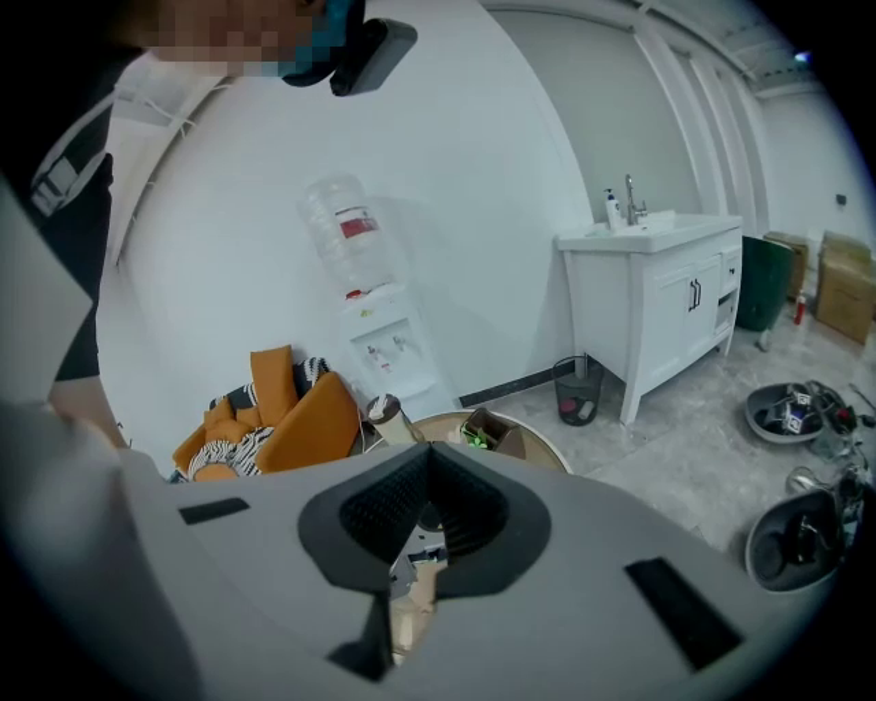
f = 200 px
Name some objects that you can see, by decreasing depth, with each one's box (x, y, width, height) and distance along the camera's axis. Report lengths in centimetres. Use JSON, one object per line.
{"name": "black trash bin", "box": [552, 356, 52, 70], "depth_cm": 110.8}
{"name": "orange chair", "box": [172, 346, 187, 136], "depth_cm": 96.5}
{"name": "white water dispenser", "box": [341, 283, 119, 137], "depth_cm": 75.3}
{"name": "clear plastic water bottle", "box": [298, 174, 96, 123], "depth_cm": 64.2}
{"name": "white cylindrical container", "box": [367, 394, 57, 51], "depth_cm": 45.5}
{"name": "brown box", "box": [463, 408, 63, 52], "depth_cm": 35.0}

